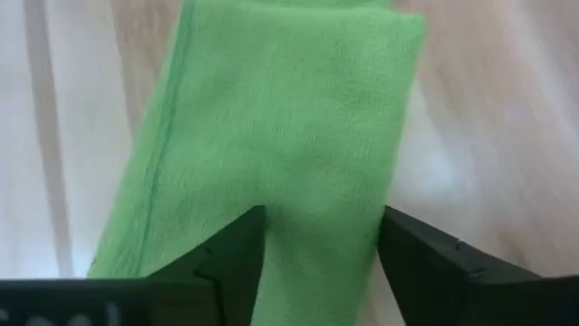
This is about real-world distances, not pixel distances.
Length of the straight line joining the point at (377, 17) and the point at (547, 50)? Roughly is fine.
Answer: 64 mm
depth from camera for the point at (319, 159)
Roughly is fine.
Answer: 118 mm
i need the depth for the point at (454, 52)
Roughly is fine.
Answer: 118 mm
